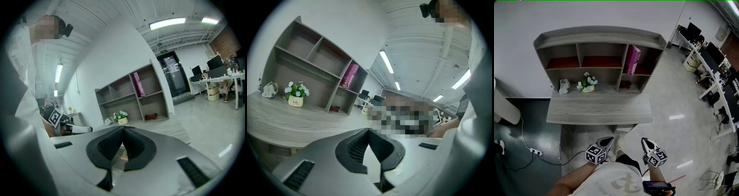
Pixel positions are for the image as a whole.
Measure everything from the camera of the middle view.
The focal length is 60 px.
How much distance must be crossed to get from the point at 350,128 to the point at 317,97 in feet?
1.44

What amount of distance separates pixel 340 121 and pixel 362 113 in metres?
2.80

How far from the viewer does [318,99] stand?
0.46 m

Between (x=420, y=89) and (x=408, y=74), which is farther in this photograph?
(x=420, y=89)

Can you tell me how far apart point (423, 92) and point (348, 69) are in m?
4.65

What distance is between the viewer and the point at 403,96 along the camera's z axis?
173.54 inches

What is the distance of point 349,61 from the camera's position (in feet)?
1.52

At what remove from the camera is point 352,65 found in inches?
19.70

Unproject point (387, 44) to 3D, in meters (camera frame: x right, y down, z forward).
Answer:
(0.607, -1.831, 1.542)

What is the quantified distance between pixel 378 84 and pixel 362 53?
4.47 metres

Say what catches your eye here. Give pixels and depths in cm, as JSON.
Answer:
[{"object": "pink book", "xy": [348, 75], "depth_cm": 49.2}]

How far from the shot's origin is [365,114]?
10.369 ft

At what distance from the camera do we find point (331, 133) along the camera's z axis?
0.28 m

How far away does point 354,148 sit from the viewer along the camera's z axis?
0.06 m

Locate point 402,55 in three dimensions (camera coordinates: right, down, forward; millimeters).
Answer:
(1202, -1556, 1693)

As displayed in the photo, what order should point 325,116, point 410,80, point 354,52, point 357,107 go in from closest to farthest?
point 325,116
point 354,52
point 410,80
point 357,107

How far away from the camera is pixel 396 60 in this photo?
207.3 centimetres

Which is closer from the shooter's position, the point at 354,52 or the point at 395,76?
the point at 354,52
